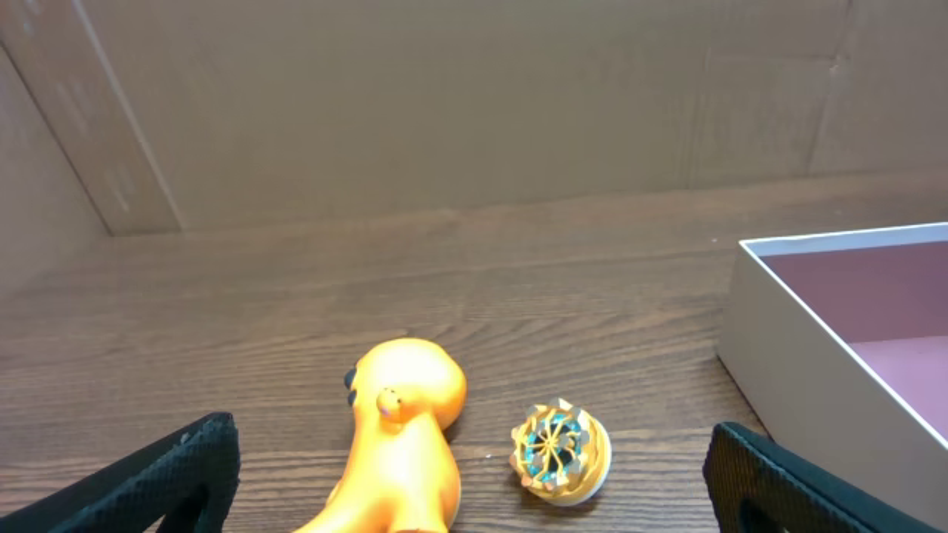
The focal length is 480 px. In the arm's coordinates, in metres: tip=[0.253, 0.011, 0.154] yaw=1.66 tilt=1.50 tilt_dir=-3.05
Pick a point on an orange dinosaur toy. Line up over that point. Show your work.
Orange dinosaur toy: pixel (396, 493)
Where the gripper would land: below the picture
Offset right in the picture ≈ -0.042 m
Offset up in the picture ≈ 0.061 m
Picture right, in the arm's axes = (cos(yaw), sin(yaw)) = (cos(1.66), sin(1.66)) = (-0.089, 0.996)
Picture up, in the arm's axes = (-sin(yaw), cos(yaw)) = (-0.996, -0.089)
Move = offset right × picture right + offset up × picture up = -0.042 × (-0.089, 0.996) + 0.061 × (-0.996, -0.089) = (-0.057, -0.047) m
Goal = tip + move = (0.253, 0.011) + (-0.057, -0.047) = (0.196, -0.036) m
Distance to move = √((-0.057)² + (-0.047)²) = 0.074 m
Lined up to begin with (within 0.02 m)? 0.074 ≥ 0.02, so no
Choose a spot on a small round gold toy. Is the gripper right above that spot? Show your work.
Small round gold toy: pixel (560, 458)
Where the gripper would land: below the picture
Offset right in the picture ≈ 0.033 m
Offset up in the picture ≈ 0.097 m
Picture right, in the arm's axes = (cos(yaw), sin(yaw)) = (cos(1.66), sin(1.66)) = (-0.089, 0.996)
Picture up, in the arm's axes = (-sin(yaw), cos(yaw)) = (-0.996, -0.089)
Move = offset right × picture right + offset up × picture up = 0.033 × (-0.089, 0.996) + 0.097 × (-0.996, -0.089) = (-0.100, 0.024) m
Goal = tip + move = (0.253, 0.011) + (-0.100, 0.024) = (0.153, 0.035) m
Distance to move = √((-0.100)² + 0.024²) = 0.103 m
Lined up (within 0.02 m)? 0.103 ≥ 0.02, so no
